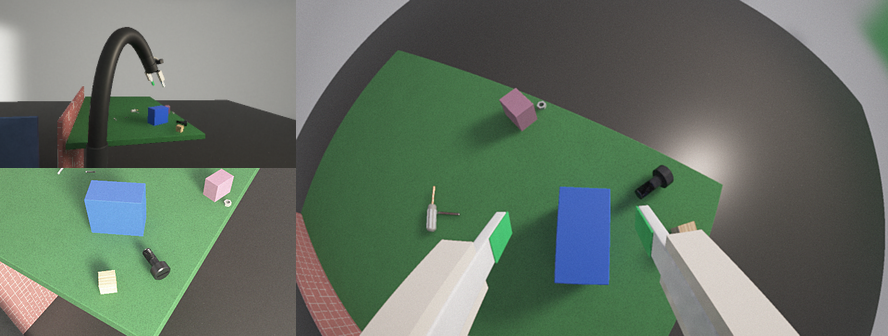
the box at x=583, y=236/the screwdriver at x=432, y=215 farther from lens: screwdriver
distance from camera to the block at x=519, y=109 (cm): 37.6
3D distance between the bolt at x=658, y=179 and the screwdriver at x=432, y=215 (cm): 40.9
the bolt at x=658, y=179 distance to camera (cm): 36.5
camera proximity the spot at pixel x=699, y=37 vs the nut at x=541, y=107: nut at x=541, y=107
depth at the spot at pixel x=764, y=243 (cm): 116.4
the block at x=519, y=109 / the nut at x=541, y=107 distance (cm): 6.3
